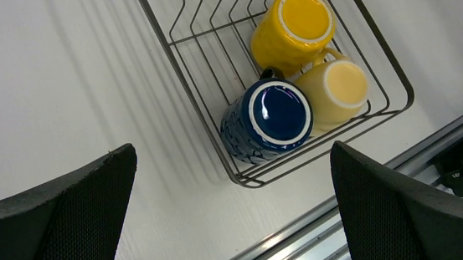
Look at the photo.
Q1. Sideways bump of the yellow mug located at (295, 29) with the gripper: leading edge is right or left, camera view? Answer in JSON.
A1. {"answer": "right"}

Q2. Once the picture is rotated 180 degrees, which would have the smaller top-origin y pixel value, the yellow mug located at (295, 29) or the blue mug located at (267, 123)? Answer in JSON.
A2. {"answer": "the blue mug"}

